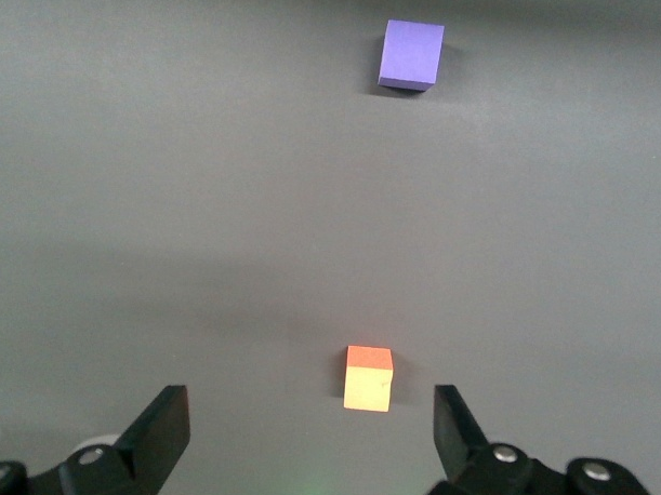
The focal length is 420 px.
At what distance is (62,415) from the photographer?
658 mm

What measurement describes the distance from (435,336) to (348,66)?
380 mm

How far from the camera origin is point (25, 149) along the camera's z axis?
57.1 centimetres

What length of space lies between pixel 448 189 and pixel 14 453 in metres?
0.80

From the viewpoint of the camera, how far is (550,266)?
55.8 cm

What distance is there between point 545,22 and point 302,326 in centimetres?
49.5

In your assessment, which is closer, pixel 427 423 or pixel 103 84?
pixel 103 84

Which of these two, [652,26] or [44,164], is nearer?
[652,26]

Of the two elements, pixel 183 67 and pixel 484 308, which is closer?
pixel 183 67

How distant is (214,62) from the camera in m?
0.53

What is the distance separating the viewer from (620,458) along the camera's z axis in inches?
24.08

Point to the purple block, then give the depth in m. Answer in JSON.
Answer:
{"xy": [411, 55], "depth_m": 0.466}

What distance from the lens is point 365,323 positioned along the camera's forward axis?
0.59 m

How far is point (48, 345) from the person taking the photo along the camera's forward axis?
63.3 centimetres

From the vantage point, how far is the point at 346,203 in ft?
1.83

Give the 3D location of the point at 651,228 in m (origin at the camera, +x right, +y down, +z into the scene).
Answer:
(0.418, -0.025, 0.539)

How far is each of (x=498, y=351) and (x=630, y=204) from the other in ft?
0.84

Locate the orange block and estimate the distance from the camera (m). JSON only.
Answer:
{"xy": [368, 379], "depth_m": 0.548}

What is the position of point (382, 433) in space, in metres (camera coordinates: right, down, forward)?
(0.079, 0.283, 0.629)
